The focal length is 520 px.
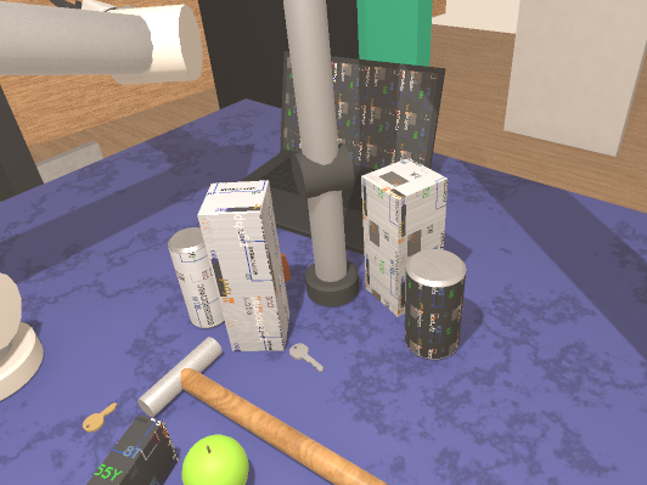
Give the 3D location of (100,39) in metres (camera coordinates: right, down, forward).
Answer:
(-0.248, -0.226, 0.573)

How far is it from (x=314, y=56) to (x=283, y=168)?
1.658 ft

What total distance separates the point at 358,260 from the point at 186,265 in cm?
27.2

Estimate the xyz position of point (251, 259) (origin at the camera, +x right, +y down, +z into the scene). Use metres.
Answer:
(-0.080, 0.019, 0.576)

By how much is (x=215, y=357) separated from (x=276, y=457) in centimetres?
15.7

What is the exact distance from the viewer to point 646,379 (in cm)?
58.4

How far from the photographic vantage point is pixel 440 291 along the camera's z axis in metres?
0.563

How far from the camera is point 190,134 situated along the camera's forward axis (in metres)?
1.242

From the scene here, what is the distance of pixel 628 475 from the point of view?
1.639ft

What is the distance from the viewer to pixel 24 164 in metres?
2.375

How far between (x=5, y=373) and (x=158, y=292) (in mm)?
219

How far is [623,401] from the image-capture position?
564 mm

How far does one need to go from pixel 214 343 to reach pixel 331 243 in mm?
192

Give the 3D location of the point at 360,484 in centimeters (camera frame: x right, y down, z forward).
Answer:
(3.4, 22.4, 48.8)

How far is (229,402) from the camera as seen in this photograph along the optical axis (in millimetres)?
572

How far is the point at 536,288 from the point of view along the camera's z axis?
71.6cm

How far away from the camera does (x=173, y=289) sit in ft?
2.543

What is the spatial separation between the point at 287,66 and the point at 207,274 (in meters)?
0.542
